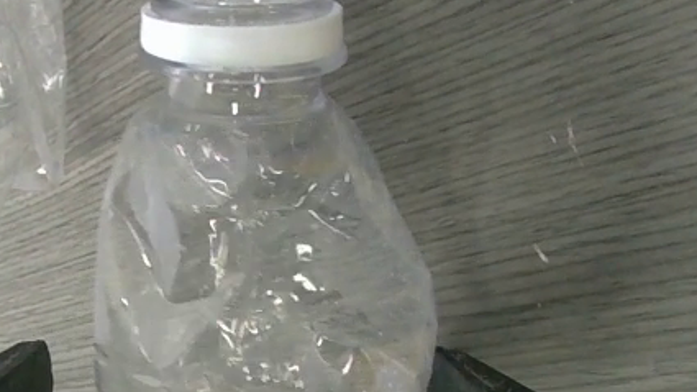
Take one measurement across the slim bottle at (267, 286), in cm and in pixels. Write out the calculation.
Actual size ≈ 5.7 cm
Edge pixels: (95, 286), (430, 286)
Apparent size = 430 − 95 = 335 px
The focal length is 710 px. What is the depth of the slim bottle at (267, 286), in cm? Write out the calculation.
Distance from the camera = focal length × actual size / apparent size = 710 × 5.7 / 335 = 12.1 cm
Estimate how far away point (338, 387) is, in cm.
11.5
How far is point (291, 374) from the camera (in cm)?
11.3
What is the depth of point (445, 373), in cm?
13.8
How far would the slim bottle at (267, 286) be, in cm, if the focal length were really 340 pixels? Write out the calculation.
Distance from the camera = focal length × actual size / apparent size = 340 × 5.7 / 335 = 5.8 cm
